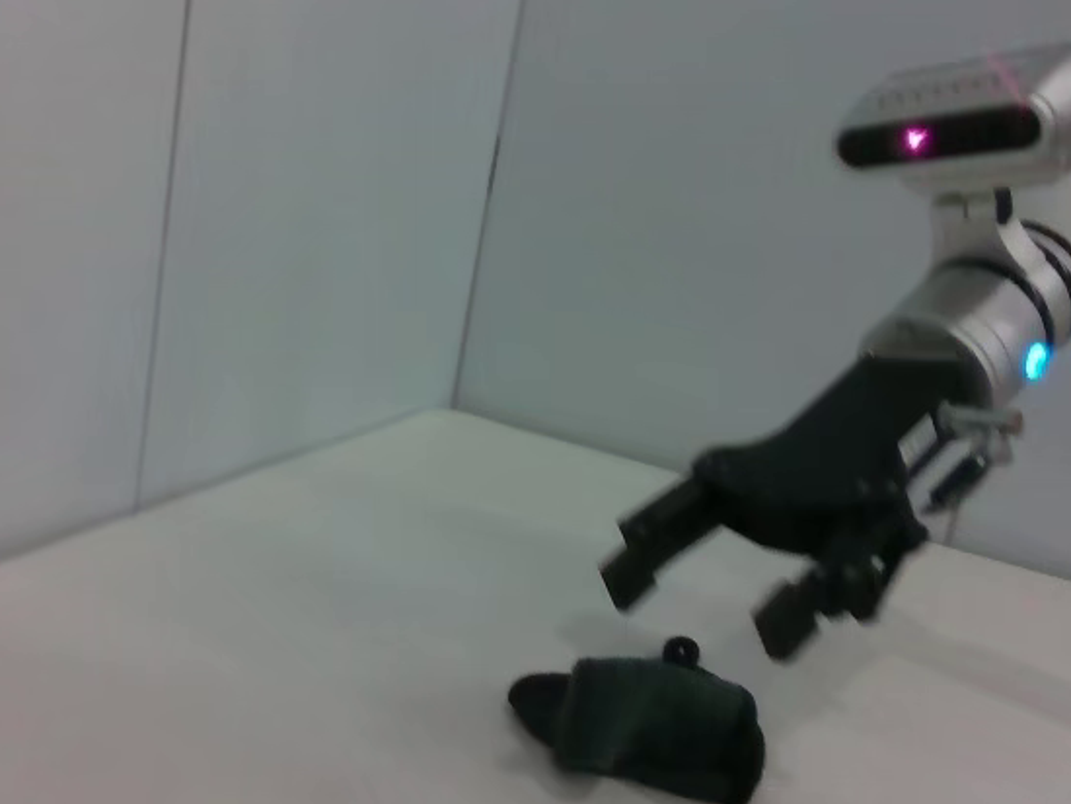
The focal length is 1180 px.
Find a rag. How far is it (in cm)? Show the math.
Position in the image: (643, 725)
Edges: (517, 680), (764, 736)
Apparent span = √((764 − 517)² + (736 − 680)²) = 253 px
True span ≈ 10.3 cm
Distance from the camera = focal length × true span / apparent span = 1180 × 10.3 / 253 = 48.0 cm
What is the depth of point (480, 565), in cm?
66.5
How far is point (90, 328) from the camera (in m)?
0.589
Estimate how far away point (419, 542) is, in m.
0.686
